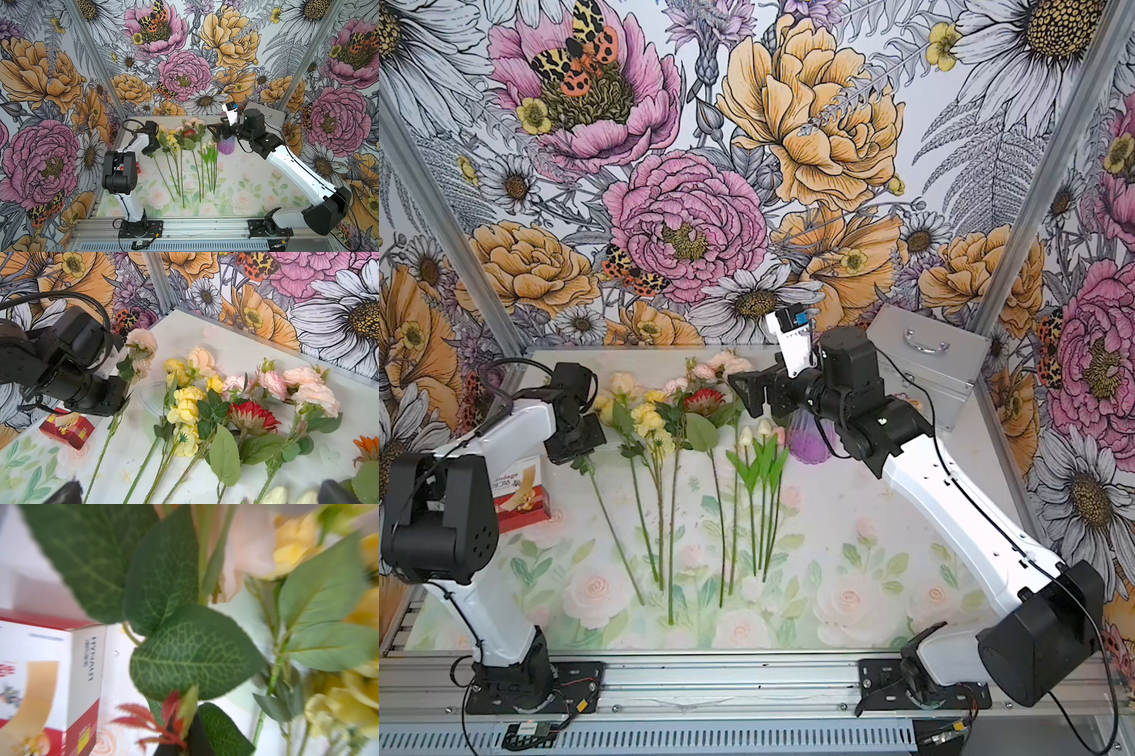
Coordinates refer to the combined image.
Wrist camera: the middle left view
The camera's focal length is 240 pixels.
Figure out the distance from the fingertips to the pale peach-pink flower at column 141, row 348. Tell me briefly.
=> 0.439 meters away.
